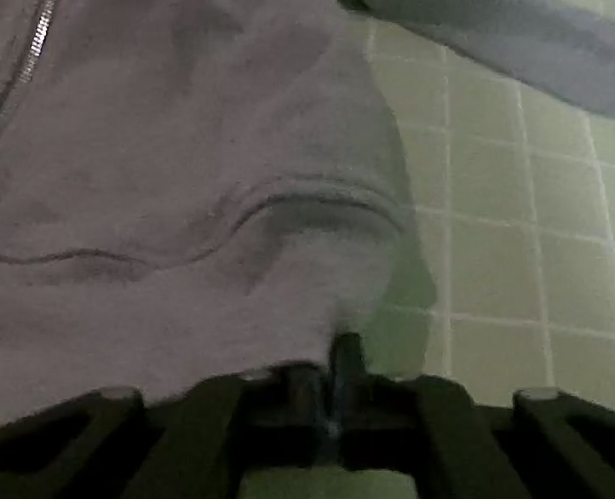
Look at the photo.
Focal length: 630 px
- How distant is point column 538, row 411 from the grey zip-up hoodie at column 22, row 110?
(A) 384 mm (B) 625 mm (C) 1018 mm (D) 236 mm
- D
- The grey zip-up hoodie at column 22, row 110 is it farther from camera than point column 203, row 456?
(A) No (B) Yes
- B
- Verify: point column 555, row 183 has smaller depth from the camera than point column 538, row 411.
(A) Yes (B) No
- B
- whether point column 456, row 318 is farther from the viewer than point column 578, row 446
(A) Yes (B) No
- A
